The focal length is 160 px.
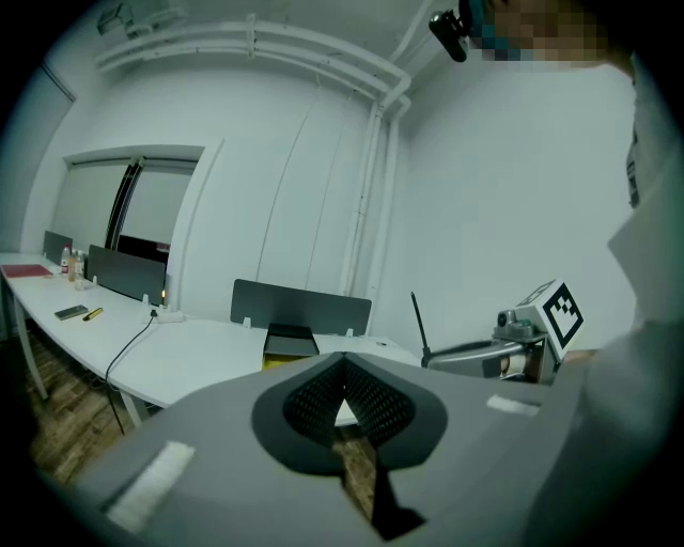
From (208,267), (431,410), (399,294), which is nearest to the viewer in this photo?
(431,410)

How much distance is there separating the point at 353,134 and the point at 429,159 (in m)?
0.66

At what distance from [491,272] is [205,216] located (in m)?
1.55

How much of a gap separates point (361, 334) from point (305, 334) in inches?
17.68

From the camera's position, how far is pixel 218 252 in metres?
0.81

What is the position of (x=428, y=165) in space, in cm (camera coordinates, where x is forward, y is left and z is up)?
(107.3, -69.4, 87.2)

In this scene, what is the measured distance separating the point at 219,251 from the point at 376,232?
3.410 ft

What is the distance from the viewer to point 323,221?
3.373 feet

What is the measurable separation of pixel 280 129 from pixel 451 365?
1.46 metres

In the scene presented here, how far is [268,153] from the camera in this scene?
2.876 ft

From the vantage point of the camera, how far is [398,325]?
1.05 m

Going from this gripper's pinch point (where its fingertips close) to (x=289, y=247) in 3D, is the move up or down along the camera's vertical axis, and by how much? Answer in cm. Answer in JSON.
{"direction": "up", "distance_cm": 20.9}

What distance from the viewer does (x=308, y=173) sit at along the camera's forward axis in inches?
38.58

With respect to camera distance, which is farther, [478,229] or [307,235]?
[307,235]

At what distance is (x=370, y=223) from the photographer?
3.762ft

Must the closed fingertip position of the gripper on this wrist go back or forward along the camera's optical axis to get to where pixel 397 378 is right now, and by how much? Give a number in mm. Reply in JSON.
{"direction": "back", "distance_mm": 45}

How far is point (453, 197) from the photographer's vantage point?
84.3cm

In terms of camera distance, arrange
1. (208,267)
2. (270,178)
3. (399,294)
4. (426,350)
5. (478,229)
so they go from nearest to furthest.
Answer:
(426,350), (478,229), (208,267), (270,178), (399,294)

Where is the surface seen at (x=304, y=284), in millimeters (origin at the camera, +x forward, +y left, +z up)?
(998, 241, -77)

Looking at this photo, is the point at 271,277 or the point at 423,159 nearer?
the point at 271,277

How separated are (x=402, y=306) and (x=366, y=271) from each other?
13.81 inches

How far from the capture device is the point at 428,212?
1.03m

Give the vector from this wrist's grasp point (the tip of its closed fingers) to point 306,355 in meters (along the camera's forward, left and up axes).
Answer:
(0.434, 0.140, -0.250)

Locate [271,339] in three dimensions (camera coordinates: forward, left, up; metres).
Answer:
(0.607, 0.289, -0.276)

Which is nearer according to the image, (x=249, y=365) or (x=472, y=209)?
(x=249, y=365)

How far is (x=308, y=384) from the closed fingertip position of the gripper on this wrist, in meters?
0.05

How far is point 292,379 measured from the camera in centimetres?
6.5
